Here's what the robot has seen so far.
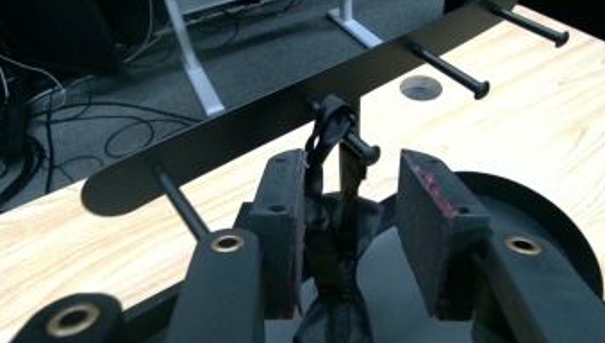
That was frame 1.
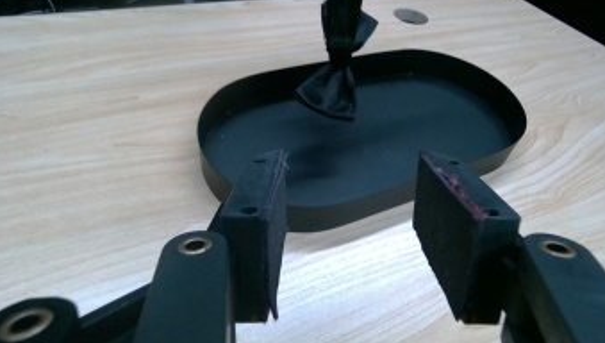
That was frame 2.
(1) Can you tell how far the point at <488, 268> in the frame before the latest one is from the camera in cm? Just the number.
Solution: 6.7
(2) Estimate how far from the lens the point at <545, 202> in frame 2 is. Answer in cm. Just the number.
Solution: 31.1
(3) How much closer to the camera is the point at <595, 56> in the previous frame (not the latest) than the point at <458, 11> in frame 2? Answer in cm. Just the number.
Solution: 10.3
